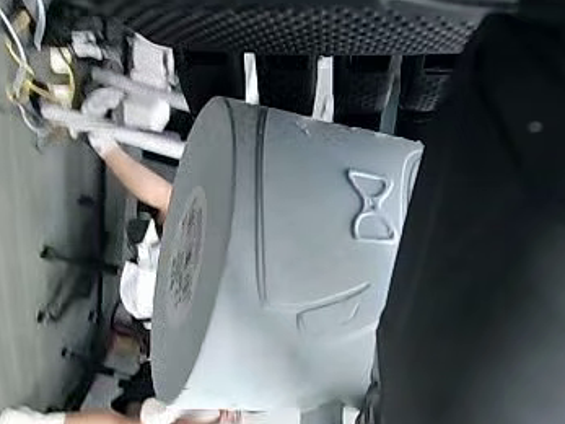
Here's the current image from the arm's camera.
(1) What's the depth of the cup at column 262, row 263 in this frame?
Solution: 86 mm
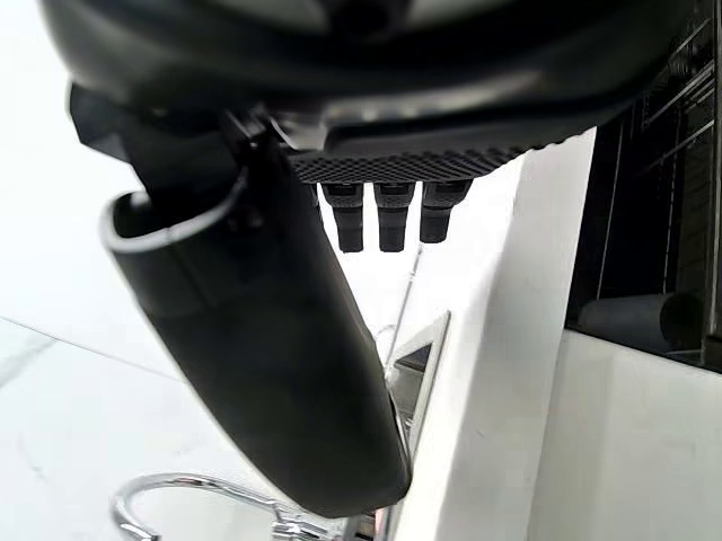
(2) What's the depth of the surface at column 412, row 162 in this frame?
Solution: 76 mm
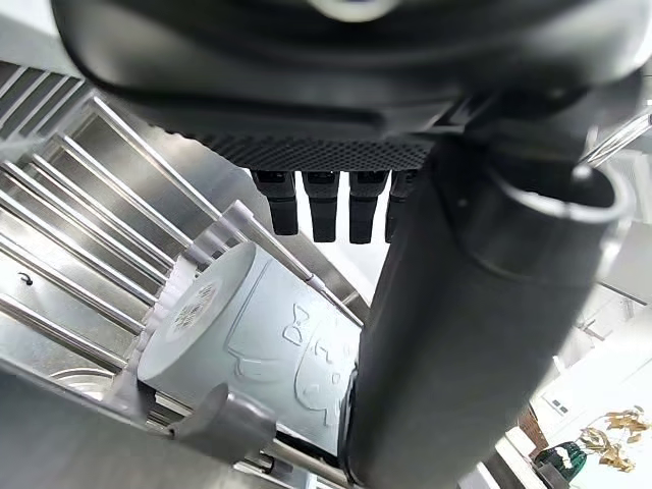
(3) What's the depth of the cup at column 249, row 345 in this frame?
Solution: 98 mm
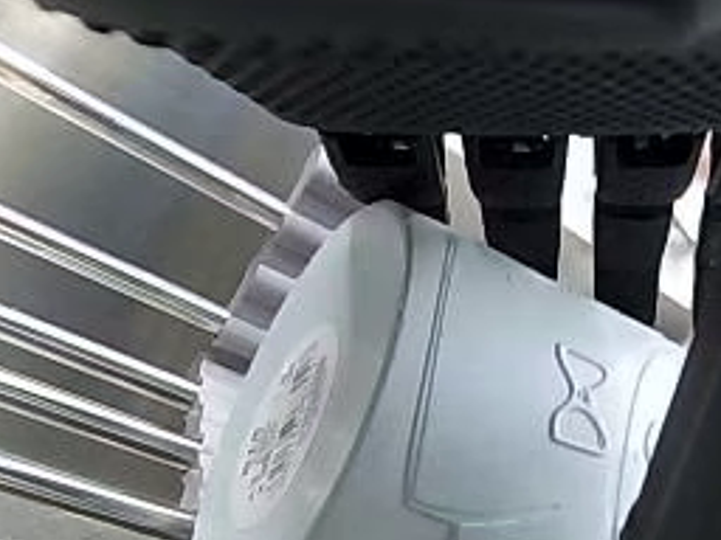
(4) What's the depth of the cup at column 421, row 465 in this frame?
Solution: 91 mm
